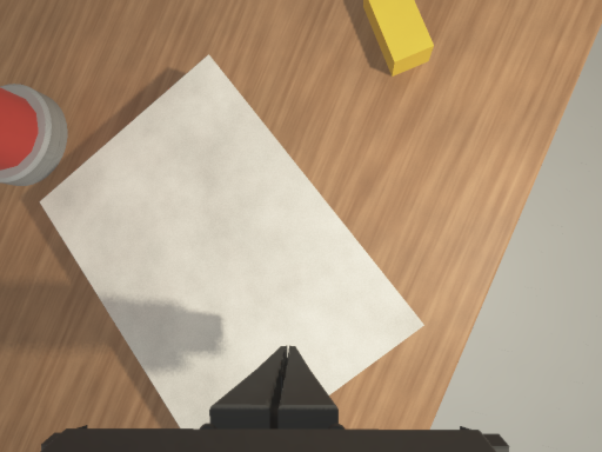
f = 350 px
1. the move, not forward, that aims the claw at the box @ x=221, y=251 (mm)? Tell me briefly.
47 millimetres to the left and 44 millimetres up should do it.
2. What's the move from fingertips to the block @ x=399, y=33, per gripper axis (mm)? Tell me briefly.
Move the gripper 76 millimetres to the right, 200 millimetres up and 99 millimetres forward.
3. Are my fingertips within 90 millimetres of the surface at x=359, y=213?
No
